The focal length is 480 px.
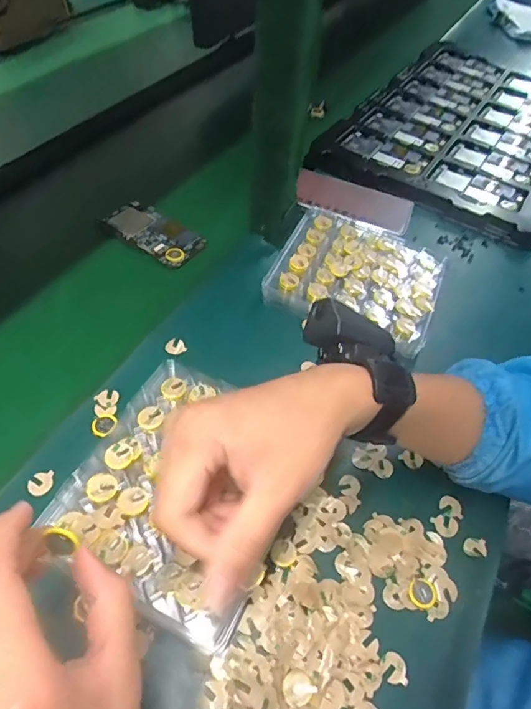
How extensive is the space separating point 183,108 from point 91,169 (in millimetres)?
232

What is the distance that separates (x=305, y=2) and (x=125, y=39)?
0.83 metres

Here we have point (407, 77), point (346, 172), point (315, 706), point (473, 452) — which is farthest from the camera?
point (407, 77)

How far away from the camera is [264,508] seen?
24.7 centimetres

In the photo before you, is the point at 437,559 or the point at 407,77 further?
the point at 407,77

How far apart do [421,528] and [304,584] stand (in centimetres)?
10.5

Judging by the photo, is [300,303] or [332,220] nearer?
[300,303]

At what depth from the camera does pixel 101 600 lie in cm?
22.7

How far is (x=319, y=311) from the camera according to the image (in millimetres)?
336

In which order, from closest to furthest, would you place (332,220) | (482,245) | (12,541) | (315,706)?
(12,541)
(315,706)
(332,220)
(482,245)

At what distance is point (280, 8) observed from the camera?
392 millimetres

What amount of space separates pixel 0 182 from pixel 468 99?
2.827 feet

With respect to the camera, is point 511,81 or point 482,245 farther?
point 511,81

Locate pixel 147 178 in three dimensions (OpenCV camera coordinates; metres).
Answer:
(-0.225, -0.335, 0.939)

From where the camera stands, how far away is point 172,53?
111.1cm

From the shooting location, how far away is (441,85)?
859mm

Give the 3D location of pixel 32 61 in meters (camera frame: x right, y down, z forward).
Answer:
(-0.429, -0.540, 0.921)

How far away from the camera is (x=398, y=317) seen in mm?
482

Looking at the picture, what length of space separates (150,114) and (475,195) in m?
0.55

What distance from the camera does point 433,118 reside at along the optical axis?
2.578ft

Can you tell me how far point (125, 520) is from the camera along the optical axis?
32.5cm

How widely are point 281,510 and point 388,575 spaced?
15.5cm

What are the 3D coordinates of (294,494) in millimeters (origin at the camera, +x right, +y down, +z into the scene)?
(15, 74, 253)
